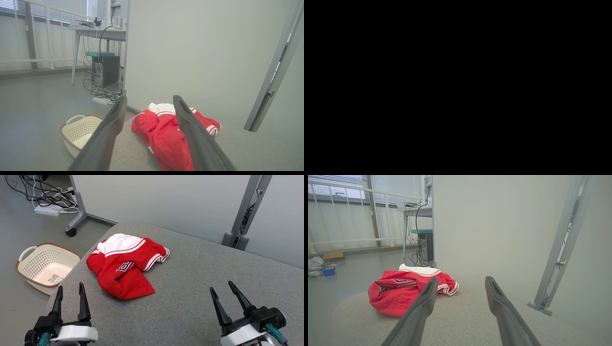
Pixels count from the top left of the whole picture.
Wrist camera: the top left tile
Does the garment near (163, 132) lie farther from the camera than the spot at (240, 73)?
No
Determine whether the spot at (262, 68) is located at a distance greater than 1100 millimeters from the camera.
No
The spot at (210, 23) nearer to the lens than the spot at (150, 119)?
No
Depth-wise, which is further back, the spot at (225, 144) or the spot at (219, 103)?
The spot at (219, 103)
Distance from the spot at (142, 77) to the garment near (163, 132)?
774 millimeters
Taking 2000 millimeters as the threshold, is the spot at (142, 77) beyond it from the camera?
No
